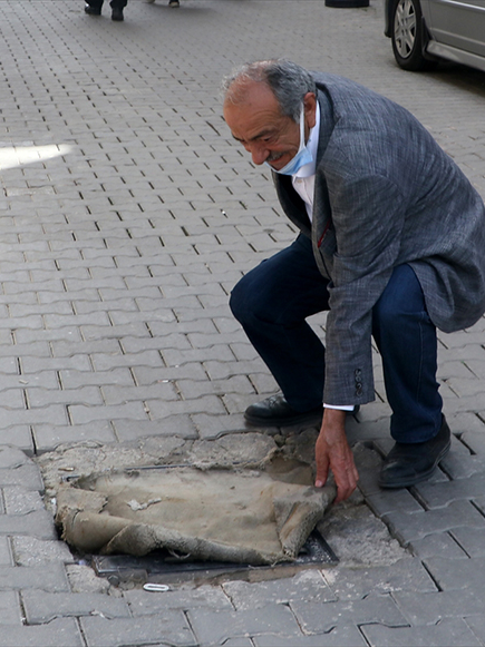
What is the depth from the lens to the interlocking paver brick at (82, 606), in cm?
287.1
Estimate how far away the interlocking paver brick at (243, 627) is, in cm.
282.6
